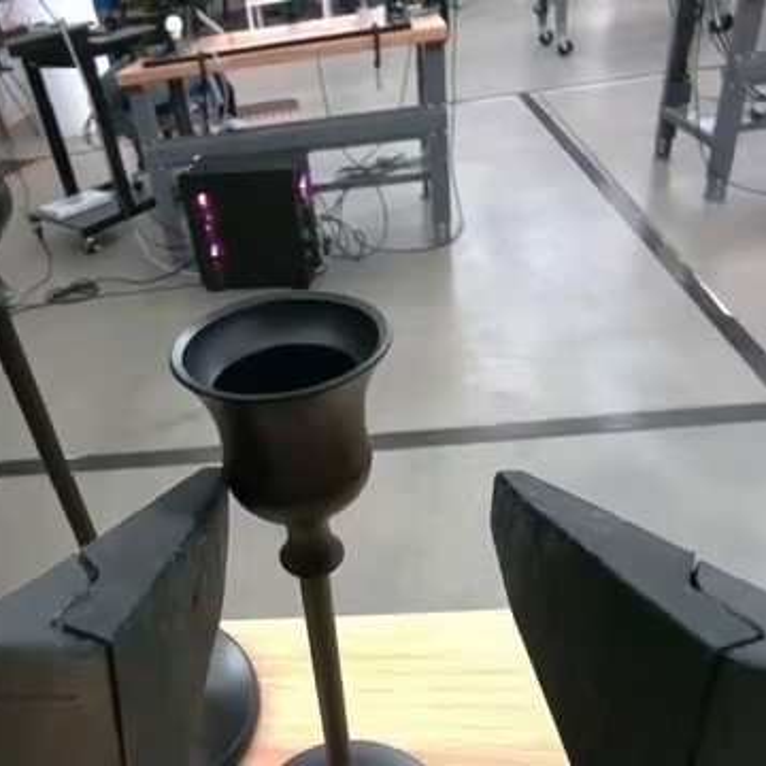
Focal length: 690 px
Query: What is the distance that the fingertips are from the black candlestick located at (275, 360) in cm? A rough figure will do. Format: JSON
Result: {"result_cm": 3}
